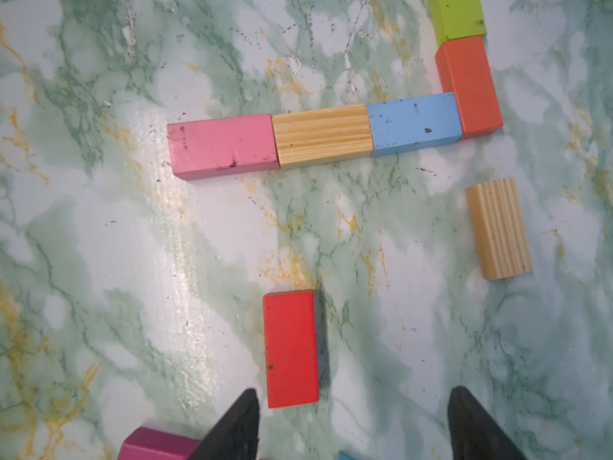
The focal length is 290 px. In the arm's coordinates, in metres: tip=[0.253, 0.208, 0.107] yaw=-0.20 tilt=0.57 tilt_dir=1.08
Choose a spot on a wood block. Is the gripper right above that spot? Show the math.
Wood block: at (460, 56)
Where the gripper would land: (320, 333)
Error right in the image ≈ 0.091 m
Error up in the image ≈ 0.174 m
Image right, in the arm's axes = (cos(yaw), sin(yaw)) = (cos(-0.20), sin(-0.20)) = (0.980, -0.199)
Image up, in the arm's axes = (-sin(yaw), cos(yaw)) = (0.199, 0.980)
Move = error right × image right + error up × image up = 0.091 × (0.980, -0.199) + 0.174 × (0.199, 0.980) = (0.124, 0.152) m
Target = tip + move = (0.253, 0.208) + (0.124, 0.152) = (0.377, 0.360) m
Length of the move = √(0.124² + 0.152²) = 0.196 m
Lined up (within 0.02 m)? 0.196 ≥ 0.02, so no
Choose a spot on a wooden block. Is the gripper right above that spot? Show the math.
Wooden block: at (493, 197)
Where the gripper would land: (320, 333)
Error right in the image ≈ 0.114 m
Error up in the image ≈ 0.084 m
Image right, in the arm's axes = (cos(yaw), sin(yaw)) = (cos(-0.20), sin(-0.20)) = (0.980, -0.199)
Image up, in the arm's axes = (-sin(yaw), cos(yaw)) = (0.199, 0.980)
Move = error right × image right + error up × image up = 0.114 × (0.980, -0.199) + 0.084 × (0.199, 0.980) = (0.128, 0.060) m
Target = tip + move = (0.253, 0.208) + (0.128, 0.060) = (0.381, 0.268) m
Length of the move = √(0.128² + 0.060²) = 0.141 m
Lined up (within 0.02 m)? 0.141 ≥ 0.02, so no
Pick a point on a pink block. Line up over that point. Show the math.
Pink block: at (229, 146)
Where the gripper would land: (320, 333)
Error right in the image ≈ -0.057 m
Error up in the image ≈ 0.107 m
Image right, in the arm's axes = (cos(yaw), sin(yaw)) = (cos(-0.20), sin(-0.20)) = (0.980, -0.199)
Image up, in the arm's axes = (-sin(yaw), cos(yaw)) = (0.199, 0.980)
Move = error right × image right + error up × image up = -0.057 × (0.980, -0.199) + 0.107 × (0.199, 0.980) = (-0.035, 0.116) m
Target = tip + move = (0.253, 0.208) + (-0.035, 0.116) = (0.218, 0.324) m
Length of the move = √((-0.035)² + 0.116²) = 0.121 m
Lined up before moving (within 0.02 m)? 0.121 ≥ 0.02, so no
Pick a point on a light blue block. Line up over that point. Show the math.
Light blue block: at (413, 124)
Where the gripper would land: (320, 333)
Error right in the image ≈ 0.058 m
Error up in the image ≈ 0.127 m
Image right, in the arm's axes = (cos(yaw), sin(yaw)) = (cos(-0.20), sin(-0.20)) = (0.980, -0.199)
Image up, in the arm's axes = (-sin(yaw), cos(yaw)) = (0.199, 0.980)
Move = error right × image right + error up × image up = 0.058 × (0.980, -0.199) + 0.127 × (0.199, 0.980) = (0.082, 0.113) m
Target = tip + move = (0.253, 0.208) + (0.082, 0.113) = (0.335, 0.321) m
Length of the move = √(0.082² + 0.113²) = 0.140 m
Lined up before moving (within 0.02 m)? 0.140 ≥ 0.02, so no
